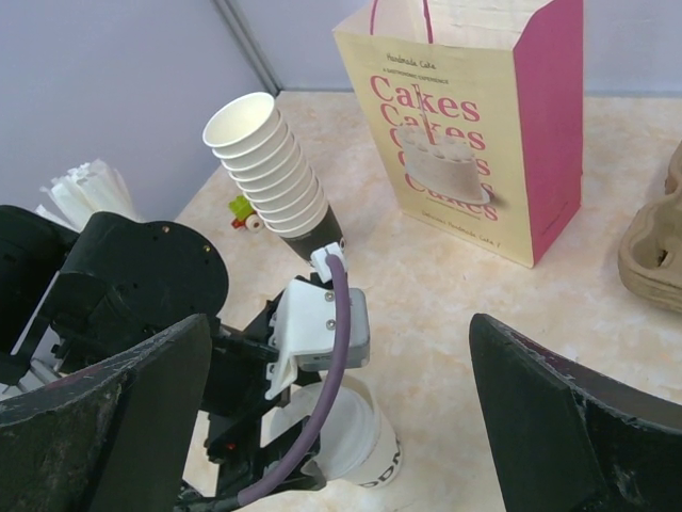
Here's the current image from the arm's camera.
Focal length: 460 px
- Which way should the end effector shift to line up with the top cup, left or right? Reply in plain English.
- From what I can see, left.
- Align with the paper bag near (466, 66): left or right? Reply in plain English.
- I'm going with right.
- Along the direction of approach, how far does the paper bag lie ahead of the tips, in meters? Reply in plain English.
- Roughly 0.283 m ahead of the tips.
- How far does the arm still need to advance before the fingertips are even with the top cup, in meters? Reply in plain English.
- 0.369 m.
